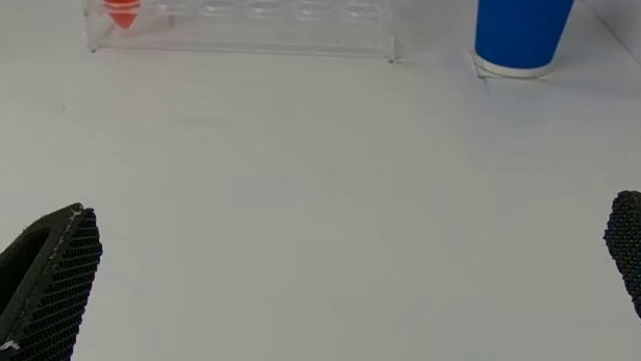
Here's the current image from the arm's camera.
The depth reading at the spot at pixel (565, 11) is 19.5 inches.
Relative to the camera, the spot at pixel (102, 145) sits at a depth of 16.3 inches.
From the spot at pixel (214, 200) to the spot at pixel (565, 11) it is 11.5 inches.
